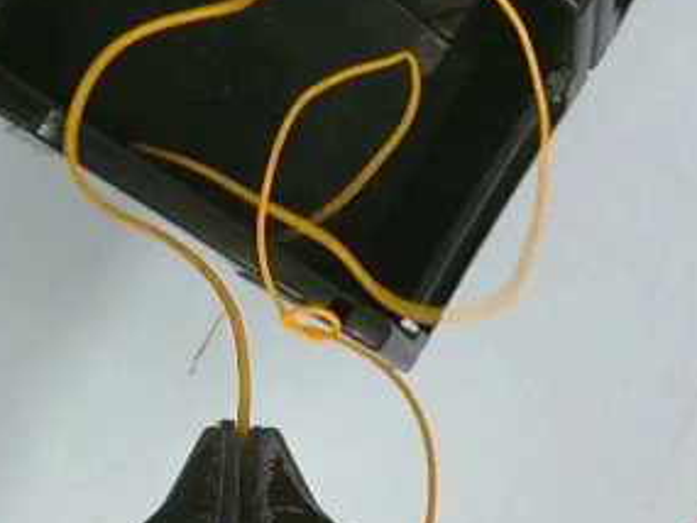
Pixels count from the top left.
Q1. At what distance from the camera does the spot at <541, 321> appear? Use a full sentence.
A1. Judging by eye, the spot at <541, 321> is 0.378m from the camera.

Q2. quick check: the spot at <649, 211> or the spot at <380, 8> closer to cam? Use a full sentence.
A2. In the depth comparison of the spot at <649, 211> and the spot at <380, 8>, the closer one is the spot at <380, 8>.

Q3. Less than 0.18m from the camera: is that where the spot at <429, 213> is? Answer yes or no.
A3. No.

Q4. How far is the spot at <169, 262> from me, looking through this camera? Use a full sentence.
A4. In camera coordinates, the spot at <169, 262> has a depth of 0.324m.

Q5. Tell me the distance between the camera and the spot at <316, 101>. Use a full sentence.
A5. Judging by eye, the spot at <316, 101> is 0.334m from the camera.

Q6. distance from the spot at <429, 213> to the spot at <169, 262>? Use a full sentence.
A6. distance from the spot at <429, 213> to the spot at <169, 262> is roughly 0.089m

